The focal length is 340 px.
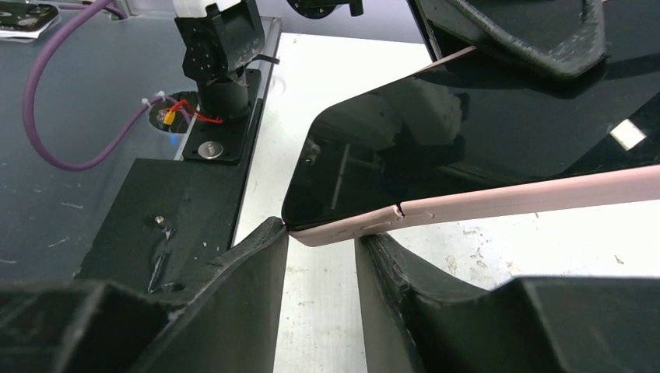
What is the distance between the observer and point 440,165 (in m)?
0.11

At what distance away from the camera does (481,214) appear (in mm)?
99

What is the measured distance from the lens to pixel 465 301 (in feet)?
0.13

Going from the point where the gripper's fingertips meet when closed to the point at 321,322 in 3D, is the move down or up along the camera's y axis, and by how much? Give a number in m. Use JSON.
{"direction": "down", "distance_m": 0.104}

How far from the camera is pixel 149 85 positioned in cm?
50.0

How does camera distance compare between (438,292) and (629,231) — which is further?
(629,231)

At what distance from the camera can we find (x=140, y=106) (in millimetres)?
470

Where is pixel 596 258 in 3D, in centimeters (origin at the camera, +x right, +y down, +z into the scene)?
(29.5, 8.0, 36.6)

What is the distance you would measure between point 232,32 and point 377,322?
1.153 feet

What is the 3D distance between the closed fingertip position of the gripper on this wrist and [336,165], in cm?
3.1

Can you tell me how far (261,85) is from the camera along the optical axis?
20.46 inches

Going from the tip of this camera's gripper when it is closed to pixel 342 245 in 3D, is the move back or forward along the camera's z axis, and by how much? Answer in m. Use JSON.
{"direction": "forward", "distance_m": 0.205}

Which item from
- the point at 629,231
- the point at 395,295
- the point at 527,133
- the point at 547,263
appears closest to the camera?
the point at 395,295

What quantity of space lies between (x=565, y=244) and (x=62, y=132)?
62.4 centimetres

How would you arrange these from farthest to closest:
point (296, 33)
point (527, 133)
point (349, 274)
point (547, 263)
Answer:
point (296, 33)
point (547, 263)
point (349, 274)
point (527, 133)

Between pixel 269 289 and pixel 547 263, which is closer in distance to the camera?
pixel 269 289

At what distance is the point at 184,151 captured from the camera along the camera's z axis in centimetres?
41.4

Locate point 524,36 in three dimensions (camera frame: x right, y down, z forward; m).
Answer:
(0.064, -0.049, 0.109)

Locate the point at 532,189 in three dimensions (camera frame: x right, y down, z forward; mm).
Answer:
(54, 1, 88)

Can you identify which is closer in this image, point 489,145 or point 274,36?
point 489,145

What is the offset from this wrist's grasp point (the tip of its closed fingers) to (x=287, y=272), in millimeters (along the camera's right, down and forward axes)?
(-36, 67, 182)

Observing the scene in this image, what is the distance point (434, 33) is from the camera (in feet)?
0.51

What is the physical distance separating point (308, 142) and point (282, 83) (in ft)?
1.34

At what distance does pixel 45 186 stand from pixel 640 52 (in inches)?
19.33

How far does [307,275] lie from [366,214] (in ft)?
0.77

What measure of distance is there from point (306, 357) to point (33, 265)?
27.0 cm

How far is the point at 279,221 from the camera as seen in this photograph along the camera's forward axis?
0.14 metres
